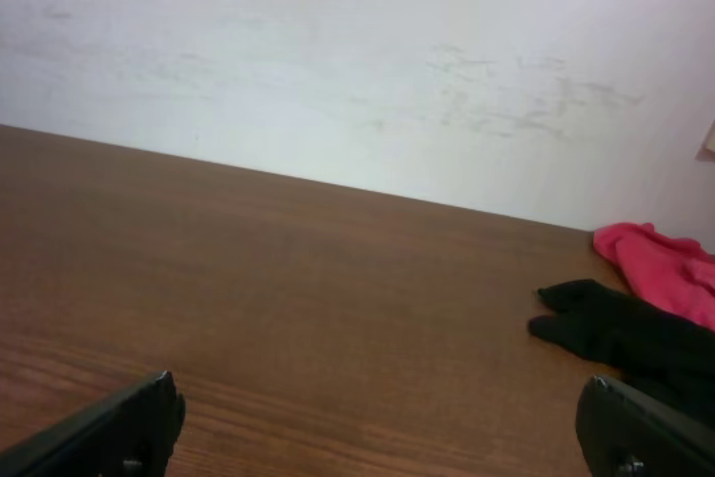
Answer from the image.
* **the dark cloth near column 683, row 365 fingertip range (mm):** 344
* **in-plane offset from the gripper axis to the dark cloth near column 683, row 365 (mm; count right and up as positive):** [238, -158]
